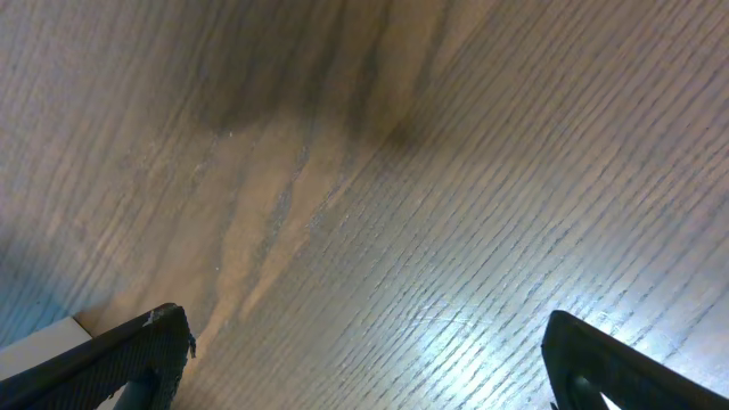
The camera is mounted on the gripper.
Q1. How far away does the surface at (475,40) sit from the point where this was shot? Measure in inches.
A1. Around 6.1 inches.

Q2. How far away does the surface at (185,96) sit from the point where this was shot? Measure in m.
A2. Maybe 0.180 metres.

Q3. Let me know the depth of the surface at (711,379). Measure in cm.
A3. Roughly 16.0 centimetres.

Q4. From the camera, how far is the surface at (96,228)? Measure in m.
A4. Close to 0.201 metres.

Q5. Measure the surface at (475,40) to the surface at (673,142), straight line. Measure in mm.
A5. It comes to 90 millimetres.

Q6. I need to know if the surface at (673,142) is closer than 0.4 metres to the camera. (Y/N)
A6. Y

